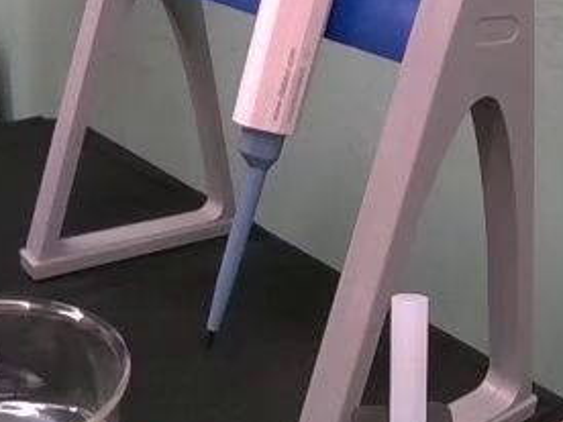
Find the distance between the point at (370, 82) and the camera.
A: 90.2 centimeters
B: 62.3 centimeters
A: 90.2 centimeters
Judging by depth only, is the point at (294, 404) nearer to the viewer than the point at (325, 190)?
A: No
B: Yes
B: Yes
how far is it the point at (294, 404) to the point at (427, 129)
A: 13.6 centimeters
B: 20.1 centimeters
B: 20.1 centimeters
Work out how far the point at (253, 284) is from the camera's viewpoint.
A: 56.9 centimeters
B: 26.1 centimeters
A: 56.9 centimeters
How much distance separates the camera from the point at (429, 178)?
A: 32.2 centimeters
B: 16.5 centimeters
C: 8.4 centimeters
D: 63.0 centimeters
A: 32.2 centimeters
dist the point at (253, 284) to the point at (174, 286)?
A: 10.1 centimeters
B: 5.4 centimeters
B: 5.4 centimeters
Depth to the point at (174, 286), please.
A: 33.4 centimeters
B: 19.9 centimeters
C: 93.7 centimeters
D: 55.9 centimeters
D: 55.9 centimeters
